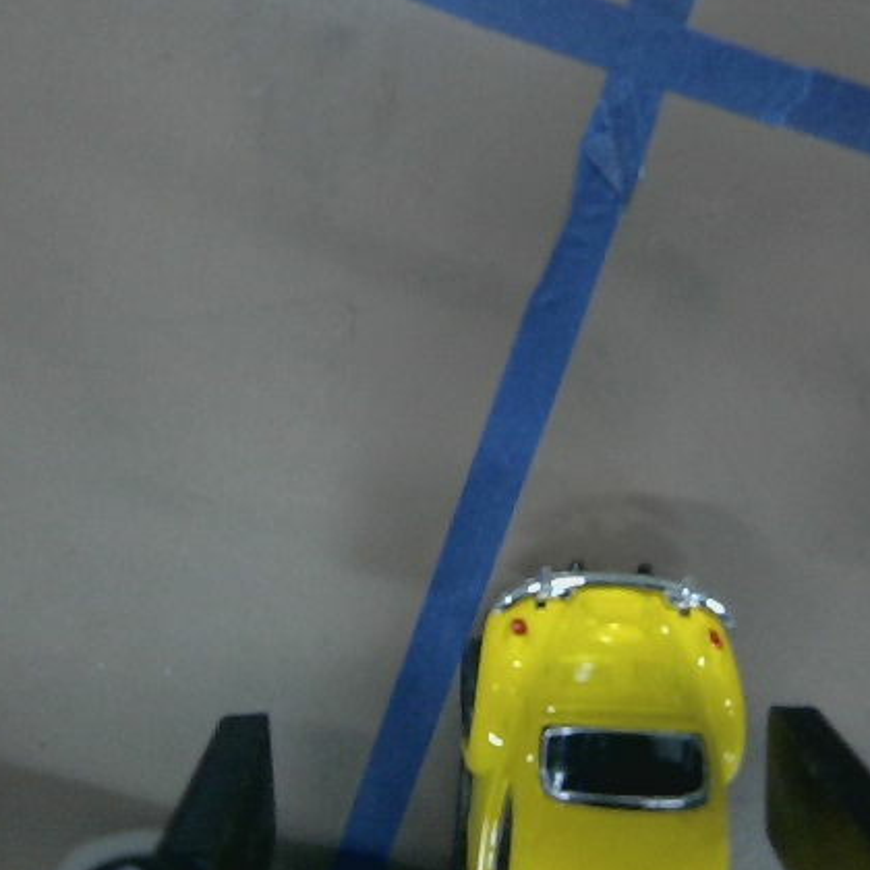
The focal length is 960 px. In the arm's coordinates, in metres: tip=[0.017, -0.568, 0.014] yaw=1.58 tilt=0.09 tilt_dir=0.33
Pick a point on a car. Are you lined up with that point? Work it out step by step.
Car: pixel (601, 688)
Where the gripper would land: (514, 744)
Offset right in the image ~ 0.014 m
Offset up in the image ~ 0.013 m
Image right, in the arm's axes = (cos(yaw), sin(yaw)) = (cos(1.58), sin(1.58)) = (-0.009, 1.000)
Image up, in the arm's axes = (-sin(yaw), cos(yaw)) = (-1.000, -0.009)
Move = offset right * image right + offset up * image up = 0.014 * (-0.009, 1.000) + 0.013 * (-1.000, -0.009) = (-0.013, 0.014) m
Target = tip + move = (0.017, -0.568) + (-0.013, 0.014) = (0.004, -0.554) m
Distance to move = sqrt((-0.013)**2 + 0.014**2) = 0.019 m
Lined up (within 0.02 m)? 0.019 < 0.02, so yes
